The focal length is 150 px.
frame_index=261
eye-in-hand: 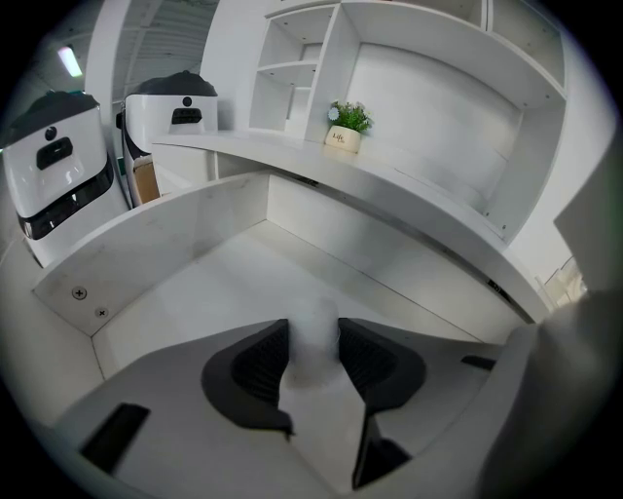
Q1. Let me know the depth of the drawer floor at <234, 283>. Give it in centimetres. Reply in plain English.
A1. From the lens, the drawer floor at <234, 283> is about 14.1 centimeters away.

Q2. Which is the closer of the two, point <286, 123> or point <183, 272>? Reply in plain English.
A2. In the comparison between point <286, 123> and point <183, 272>, the closer to the camera is point <183, 272>.

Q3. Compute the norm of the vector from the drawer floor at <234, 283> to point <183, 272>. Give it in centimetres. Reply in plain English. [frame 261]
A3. The Euclidean distance from the drawer floor at <234, 283> to point <183, 272> measures 6.5 centimeters.

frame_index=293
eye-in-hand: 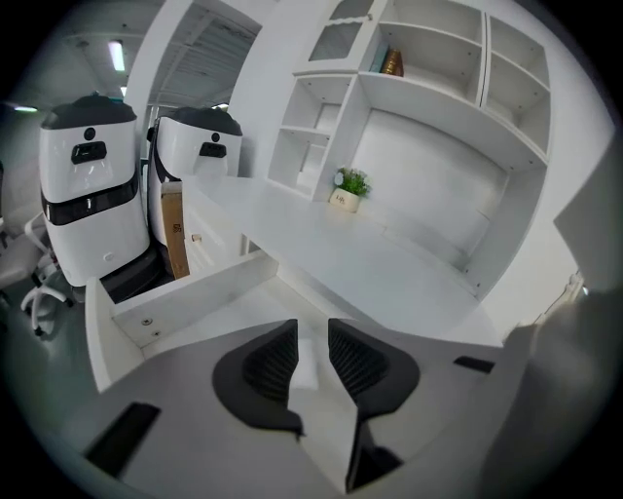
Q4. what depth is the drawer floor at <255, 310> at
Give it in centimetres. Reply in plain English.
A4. Looking through the camera, the drawer floor at <255, 310> is about 23.9 centimeters away.

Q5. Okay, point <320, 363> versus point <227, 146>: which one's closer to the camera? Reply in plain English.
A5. Looking at point <320, 363> and point <227, 146>, the camera sits closer to point <320, 363>.

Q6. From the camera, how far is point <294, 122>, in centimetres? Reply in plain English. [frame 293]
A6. Point <294, 122> lies at roughly 54.4 centimeters from the camera.

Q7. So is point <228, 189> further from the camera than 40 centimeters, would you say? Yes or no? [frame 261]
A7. no

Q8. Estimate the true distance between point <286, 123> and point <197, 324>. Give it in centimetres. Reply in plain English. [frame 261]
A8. Point <197, 324> lies at a distance from point <286, 123> of about 84.3 centimeters.

